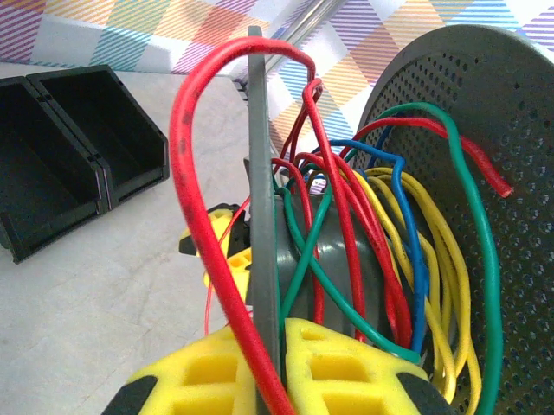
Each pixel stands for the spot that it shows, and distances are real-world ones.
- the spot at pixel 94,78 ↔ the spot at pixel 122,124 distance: 2.9 inches
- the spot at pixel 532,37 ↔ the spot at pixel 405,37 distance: 8.4 inches
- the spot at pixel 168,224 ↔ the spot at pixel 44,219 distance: 6.7 inches
